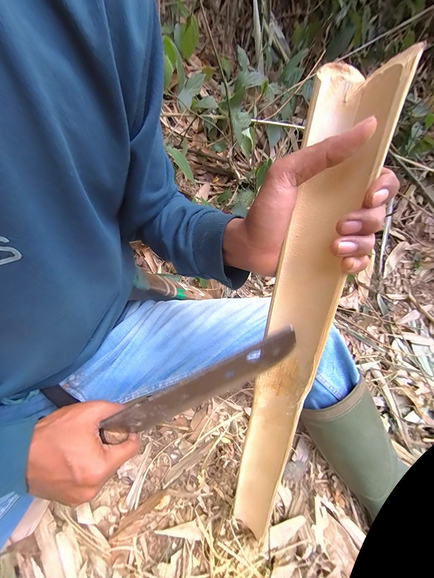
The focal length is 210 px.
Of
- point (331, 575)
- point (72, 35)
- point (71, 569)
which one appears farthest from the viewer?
point (331, 575)

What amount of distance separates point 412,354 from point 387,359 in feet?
0.362

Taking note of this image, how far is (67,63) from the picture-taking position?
0.147 m

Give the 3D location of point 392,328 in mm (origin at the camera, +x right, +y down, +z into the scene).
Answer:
(573, 128, 688)

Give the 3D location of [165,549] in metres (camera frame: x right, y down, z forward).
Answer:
(-0.078, 0.394, 0.319)

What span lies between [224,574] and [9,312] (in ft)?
1.540

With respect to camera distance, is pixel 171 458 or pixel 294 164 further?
pixel 171 458

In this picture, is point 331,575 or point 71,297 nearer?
point 71,297

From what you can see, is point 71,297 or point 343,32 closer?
point 71,297

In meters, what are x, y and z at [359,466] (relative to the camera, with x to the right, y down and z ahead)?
(0.248, 0.309, 0.368)

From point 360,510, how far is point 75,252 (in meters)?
0.676

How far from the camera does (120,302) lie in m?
0.315

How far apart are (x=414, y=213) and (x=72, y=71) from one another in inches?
45.88

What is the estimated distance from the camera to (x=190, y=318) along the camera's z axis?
378 millimetres

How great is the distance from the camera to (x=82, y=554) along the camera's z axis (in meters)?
0.306

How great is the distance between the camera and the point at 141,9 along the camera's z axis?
0.162 metres

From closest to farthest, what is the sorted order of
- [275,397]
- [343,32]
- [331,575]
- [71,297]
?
1. [71,297]
2. [275,397]
3. [331,575]
4. [343,32]

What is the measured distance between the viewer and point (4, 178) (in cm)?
14.1

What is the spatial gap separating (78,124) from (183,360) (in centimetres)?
31.5

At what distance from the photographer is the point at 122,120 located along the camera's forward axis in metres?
0.184

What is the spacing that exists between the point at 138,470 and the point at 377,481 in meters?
0.416

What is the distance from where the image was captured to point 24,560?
0.294 meters

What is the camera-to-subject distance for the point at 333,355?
1.242ft
